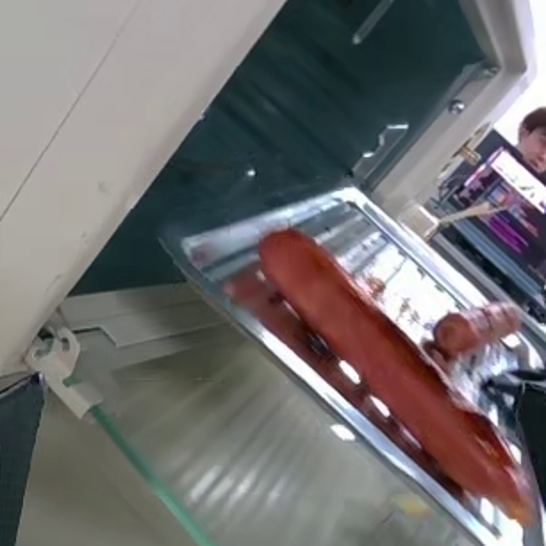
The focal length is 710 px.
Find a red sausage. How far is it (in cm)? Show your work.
Position in the image: (402, 377)
Endpoints: (377, 397), (424, 353)
Span in pixels = sqrt((424 - 377)^2 + (397 - 353)^2) = 64 px
Actual span: about 2.2 cm
Depth = focal length * actual span / span in pixels = 710 * 2.2 / 64 = 24.4 cm
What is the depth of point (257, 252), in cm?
26.4
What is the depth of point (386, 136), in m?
0.48
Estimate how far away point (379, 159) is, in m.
0.50
